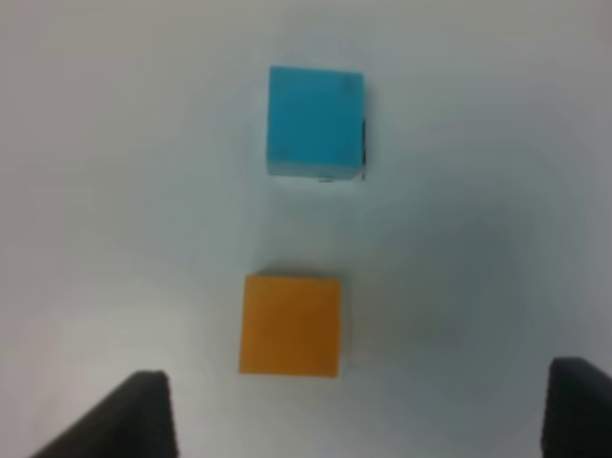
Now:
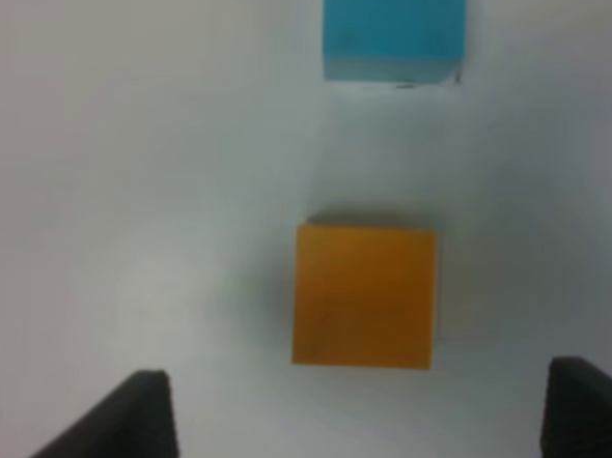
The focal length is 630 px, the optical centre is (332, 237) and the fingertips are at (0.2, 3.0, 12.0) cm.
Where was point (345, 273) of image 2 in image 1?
[278, 307]
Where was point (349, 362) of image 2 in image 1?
[279, 370]
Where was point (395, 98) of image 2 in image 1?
[318, 189]
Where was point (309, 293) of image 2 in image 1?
[253, 323]
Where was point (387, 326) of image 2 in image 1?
[307, 345]
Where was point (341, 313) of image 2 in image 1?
[275, 336]
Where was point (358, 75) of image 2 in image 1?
[292, 172]
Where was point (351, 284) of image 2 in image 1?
[282, 315]
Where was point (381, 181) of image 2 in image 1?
[306, 247]
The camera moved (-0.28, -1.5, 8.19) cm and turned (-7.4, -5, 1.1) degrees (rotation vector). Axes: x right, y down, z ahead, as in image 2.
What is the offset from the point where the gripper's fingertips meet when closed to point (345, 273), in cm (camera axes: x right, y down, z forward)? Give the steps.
Match in image 1: (278, 307)
Lens distortion: small
With the camera's turn undone = (278, 307) rotated by (7.4, 5, -1.1) degrees = (334, 226)
Shift in y = 226 - 273 = -47 px
Pixels from centre = 226 - 237 = -11 px
Depth = (focal length * move down - pixels from centre * move ahead) / shift = (630 * (-1.5) - (-11) * 8.19) / (-47) = (-945 - (-90.09)) / (-47) = -854.91 / (-47) = 18.2 cm
Right of the camera = (x - centre x) * depth / focal length = (345 - 332) * 18.2 / 630 = 0.4 cm
Down from the camera = (y - centre y) * depth / focal length = (273 - 237) * 18.2 / 630 = 1.0 cm
Offset = (right, down, depth) - fingertips = (0.4, 1.0, 18.2) - (0.2, 3.0, 12.0) = (0.2, -2.0, 6.2) cm
Between the fingers? no
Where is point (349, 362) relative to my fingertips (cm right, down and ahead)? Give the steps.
Match in image 1: (279, 370)
Lens distortion: small
With the camera's turn undone = (279, 370) rotated by (7.4, 5, -1.1) degrees = (336, 287)
Shift in y = 287 - 362 = -75 px
Pixels from centre = 287 - 237 = 50 px
Depth = (focal length * move down - pixels from centre * move ahead) / shift = (630 * (-1.5) - 50 * 8.19) / (-75) = (-945 - 409.5) / (-75) = -1354.5 / (-75) = 18.1 cm
Right of the camera = (x - centre x) * depth / focal length = (349 - 332) * 18.1 / 630 = 0.5 cm
Down from the camera = (y - centre y) * depth / focal length = (362 - 237) * 18.1 / 630 = 3.6 cm
Offset = (right, down, depth) - fingertips = (0.5, 3.6, 18.1) - (0.2, 3.0, 12.0) = (0.3, 0.6, 6.1) cm
Between the fingers? no
